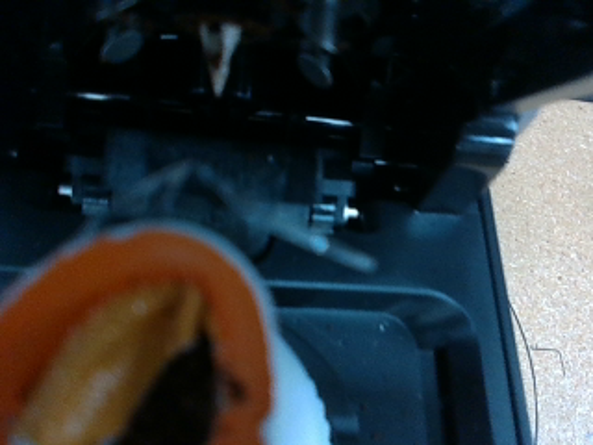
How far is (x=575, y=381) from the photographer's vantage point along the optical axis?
0.397 metres

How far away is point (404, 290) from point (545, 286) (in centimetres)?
35.3

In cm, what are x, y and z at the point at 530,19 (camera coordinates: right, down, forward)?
(2.8, -2.5, 7.2)

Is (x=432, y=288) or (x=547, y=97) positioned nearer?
(x=547, y=97)

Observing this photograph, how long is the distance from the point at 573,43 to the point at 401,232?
5.6 centimetres

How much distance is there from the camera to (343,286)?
10.9cm

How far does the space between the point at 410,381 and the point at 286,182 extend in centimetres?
5.3

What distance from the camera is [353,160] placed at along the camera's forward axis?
126mm

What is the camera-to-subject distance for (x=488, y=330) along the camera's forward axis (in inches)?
4.32

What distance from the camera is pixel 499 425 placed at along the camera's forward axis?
102mm

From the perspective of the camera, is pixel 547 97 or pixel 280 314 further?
pixel 280 314

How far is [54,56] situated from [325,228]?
0.062 metres

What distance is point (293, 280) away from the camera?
10.8cm

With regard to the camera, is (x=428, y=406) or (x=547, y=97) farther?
(x=428, y=406)

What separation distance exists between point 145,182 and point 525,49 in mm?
54

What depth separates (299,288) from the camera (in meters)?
0.108

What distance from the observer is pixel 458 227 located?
0.119 metres

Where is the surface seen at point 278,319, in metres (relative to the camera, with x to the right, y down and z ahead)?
(-0.005, 0.020, 0.113)

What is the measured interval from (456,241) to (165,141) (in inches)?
2.54

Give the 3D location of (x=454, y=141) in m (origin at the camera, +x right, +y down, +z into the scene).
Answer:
(0.027, -0.014, 0.103)

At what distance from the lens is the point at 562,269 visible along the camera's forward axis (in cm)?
43.3
